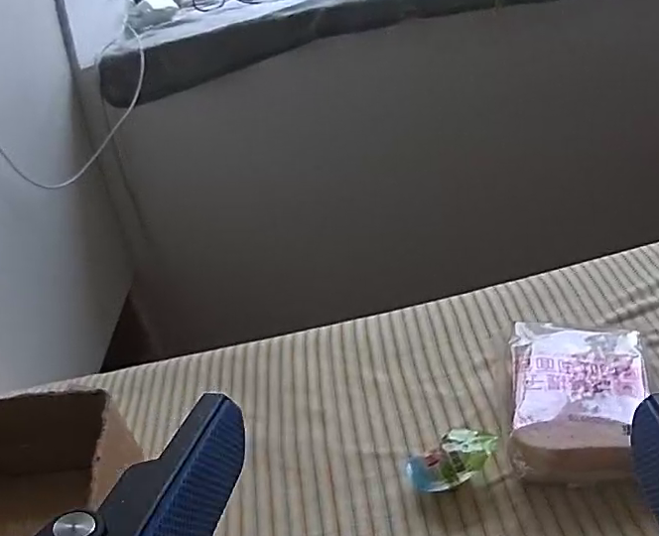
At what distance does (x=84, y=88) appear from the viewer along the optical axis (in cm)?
76.7

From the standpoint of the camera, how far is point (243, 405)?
414 mm

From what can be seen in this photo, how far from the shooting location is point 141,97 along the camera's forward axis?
2.564 ft

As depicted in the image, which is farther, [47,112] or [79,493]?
[47,112]

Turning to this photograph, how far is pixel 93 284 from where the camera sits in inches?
29.54

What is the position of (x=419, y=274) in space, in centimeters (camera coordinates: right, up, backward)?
(13.5, -1.0, -91.8)

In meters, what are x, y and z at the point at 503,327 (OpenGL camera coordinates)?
(0.123, -0.043, -0.422)

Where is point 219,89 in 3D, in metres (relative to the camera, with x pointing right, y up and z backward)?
(-0.151, 0.233, -0.782)

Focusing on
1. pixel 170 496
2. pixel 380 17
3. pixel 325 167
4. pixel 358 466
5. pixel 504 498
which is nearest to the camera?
pixel 170 496

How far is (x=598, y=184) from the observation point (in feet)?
2.850

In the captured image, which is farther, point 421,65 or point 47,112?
point 421,65

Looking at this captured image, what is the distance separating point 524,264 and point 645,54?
14.95 inches

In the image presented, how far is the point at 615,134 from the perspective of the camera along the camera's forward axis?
0.833m

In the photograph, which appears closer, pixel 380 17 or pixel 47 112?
pixel 47 112

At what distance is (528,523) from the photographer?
0.284 meters

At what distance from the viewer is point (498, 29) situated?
29.63 inches

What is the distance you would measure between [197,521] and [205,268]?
82.9 cm

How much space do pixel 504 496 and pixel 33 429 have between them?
0.979 ft

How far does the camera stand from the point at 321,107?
2.612 feet

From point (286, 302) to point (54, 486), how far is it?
59.0 cm

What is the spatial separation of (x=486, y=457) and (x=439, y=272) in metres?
0.626

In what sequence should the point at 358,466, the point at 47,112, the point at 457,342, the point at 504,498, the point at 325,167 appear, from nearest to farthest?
the point at 504,498, the point at 358,466, the point at 457,342, the point at 47,112, the point at 325,167

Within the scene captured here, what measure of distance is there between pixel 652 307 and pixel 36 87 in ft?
2.246
